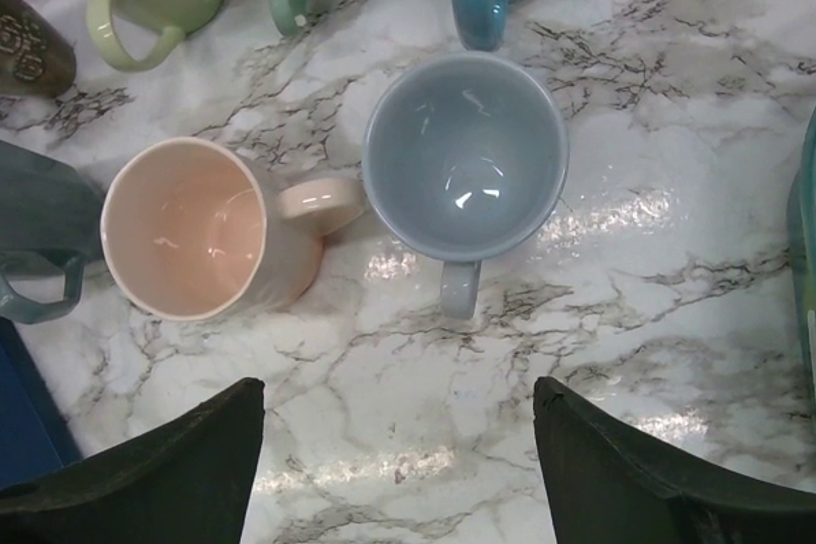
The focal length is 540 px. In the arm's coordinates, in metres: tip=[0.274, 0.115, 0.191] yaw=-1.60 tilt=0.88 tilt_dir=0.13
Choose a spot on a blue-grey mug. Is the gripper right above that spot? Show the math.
Blue-grey mug: pixel (40, 211)
Going straight down, the gripper lands at: (465, 349)
Error right in the image ≈ -0.221 m
Error up in the image ≈ 0.080 m
Image right, in the arm's axes = (cos(yaw), sin(yaw)) = (cos(-1.60), sin(-1.60)) = (-0.029, -1.000)
Image up, in the arm's axes = (-sin(yaw), cos(yaw)) = (1.000, -0.029)
Move = error right * image right + error up * image up = -0.221 * (-0.029, -1.000) + 0.080 * (1.000, -0.029) = (0.086, 0.219) m
New position = tip + move = (0.274, 0.115) + (0.086, 0.219) = (0.360, 0.334) m
Length of the move = sqrt(0.086^2 + 0.219^2) = 0.235 m
Lined up (within 0.02 m)? 0.235 >= 0.02, so no
